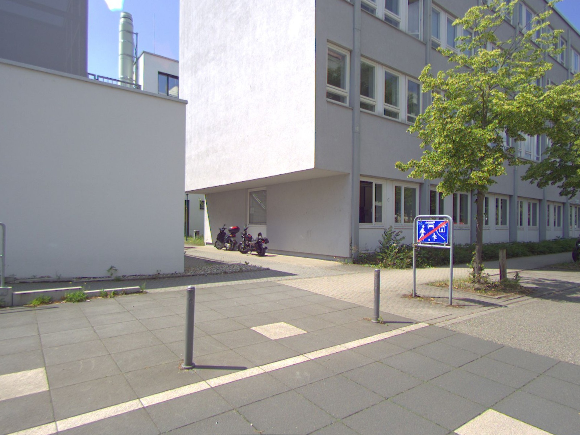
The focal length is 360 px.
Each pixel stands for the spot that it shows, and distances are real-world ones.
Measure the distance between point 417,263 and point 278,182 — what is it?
22.7 feet

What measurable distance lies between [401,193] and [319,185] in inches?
177

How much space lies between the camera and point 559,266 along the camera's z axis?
13124mm

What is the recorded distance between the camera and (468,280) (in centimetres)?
854

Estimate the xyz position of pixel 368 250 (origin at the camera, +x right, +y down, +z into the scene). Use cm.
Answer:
(300, 122, 1398)

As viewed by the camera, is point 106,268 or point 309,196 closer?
point 106,268

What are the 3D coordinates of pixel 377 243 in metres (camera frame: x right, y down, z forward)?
(3.47, 1.01, 14.33)

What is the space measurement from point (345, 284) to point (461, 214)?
13.6m

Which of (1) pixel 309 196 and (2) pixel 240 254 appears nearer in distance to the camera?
(1) pixel 309 196

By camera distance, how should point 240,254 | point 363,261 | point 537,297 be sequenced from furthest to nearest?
point 240,254 → point 363,261 → point 537,297

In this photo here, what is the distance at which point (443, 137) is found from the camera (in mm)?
7654

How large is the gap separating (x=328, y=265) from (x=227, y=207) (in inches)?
377

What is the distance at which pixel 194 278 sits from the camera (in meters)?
8.26

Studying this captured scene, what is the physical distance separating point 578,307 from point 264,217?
12.2 metres

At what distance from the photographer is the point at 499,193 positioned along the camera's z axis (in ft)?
69.8

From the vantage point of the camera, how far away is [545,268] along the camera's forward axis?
1235 centimetres

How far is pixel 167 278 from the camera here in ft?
27.0

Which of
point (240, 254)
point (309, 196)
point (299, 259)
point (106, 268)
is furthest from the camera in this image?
point (240, 254)

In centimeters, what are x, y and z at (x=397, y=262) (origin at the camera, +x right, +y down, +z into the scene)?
(345, 141, 1167)

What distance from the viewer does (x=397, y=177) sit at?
14850mm

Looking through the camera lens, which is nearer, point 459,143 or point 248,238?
point 459,143

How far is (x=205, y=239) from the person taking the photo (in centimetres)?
2198

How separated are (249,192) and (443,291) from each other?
12469 mm
